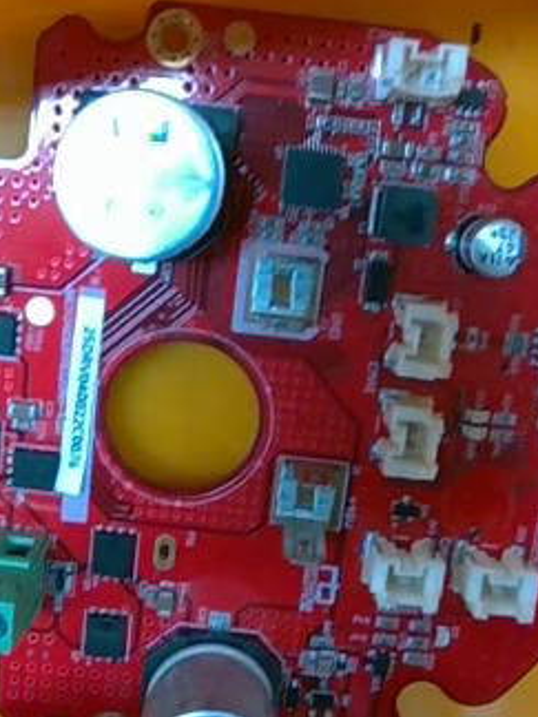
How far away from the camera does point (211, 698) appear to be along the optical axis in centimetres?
9.4

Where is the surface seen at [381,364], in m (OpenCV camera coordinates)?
(0.013, 0.001, 0.100)

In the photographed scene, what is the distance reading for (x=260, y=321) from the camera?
9.9cm

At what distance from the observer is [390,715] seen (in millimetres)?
109

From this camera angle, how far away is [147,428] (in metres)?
0.105

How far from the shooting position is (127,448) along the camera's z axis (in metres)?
0.105

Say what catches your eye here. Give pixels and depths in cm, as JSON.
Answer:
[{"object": "red circuit board", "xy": [260, 383], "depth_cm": 10.1}, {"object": "narrow white sticker", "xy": [85, 386], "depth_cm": 10.0}]

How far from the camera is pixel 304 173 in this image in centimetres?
9.6

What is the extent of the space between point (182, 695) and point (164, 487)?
24 millimetres

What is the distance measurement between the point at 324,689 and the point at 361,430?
0.033 m

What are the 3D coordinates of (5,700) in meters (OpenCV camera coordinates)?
(-0.033, 0.043, 0.107)

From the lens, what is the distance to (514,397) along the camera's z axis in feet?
0.334

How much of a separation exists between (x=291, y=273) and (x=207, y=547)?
3.4 cm

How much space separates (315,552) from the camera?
0.339ft

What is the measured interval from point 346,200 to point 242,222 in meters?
0.012
